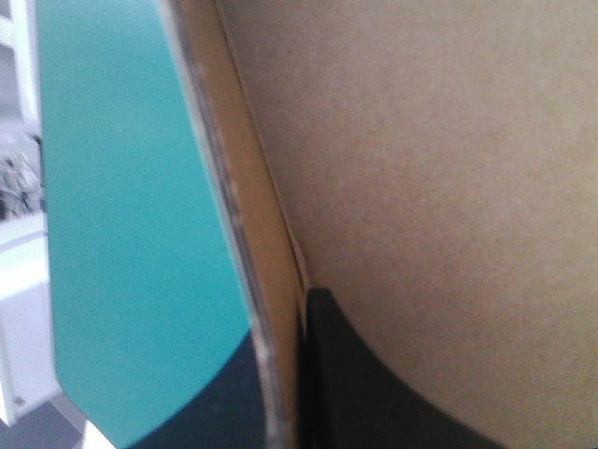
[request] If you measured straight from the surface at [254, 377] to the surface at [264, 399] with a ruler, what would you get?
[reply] 0.7 cm
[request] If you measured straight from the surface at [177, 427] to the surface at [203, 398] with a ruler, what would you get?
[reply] 0.9 cm
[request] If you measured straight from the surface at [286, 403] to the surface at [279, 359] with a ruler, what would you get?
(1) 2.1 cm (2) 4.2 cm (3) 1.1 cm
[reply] (3)
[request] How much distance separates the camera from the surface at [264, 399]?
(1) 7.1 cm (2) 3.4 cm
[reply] (1)
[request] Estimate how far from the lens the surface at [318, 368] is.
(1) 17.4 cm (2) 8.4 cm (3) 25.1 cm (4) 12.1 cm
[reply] (2)
